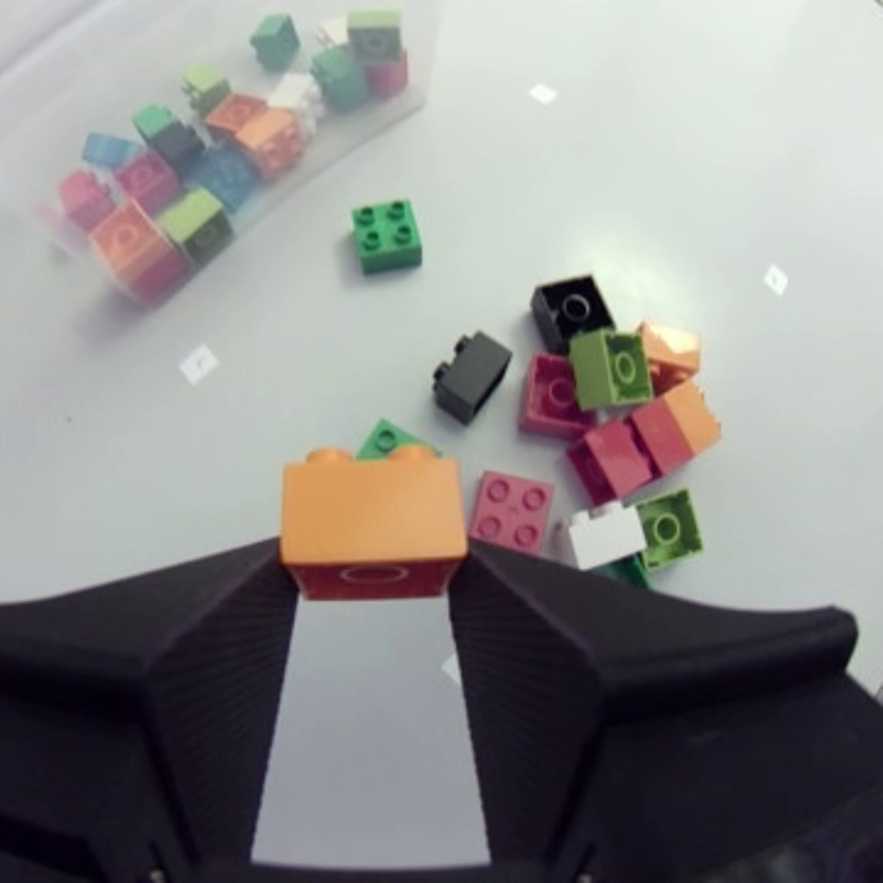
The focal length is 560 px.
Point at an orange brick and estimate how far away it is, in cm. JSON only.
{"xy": [374, 521], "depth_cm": 9.4}
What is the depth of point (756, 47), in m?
0.339
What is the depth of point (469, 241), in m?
0.290
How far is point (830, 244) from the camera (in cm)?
27.4
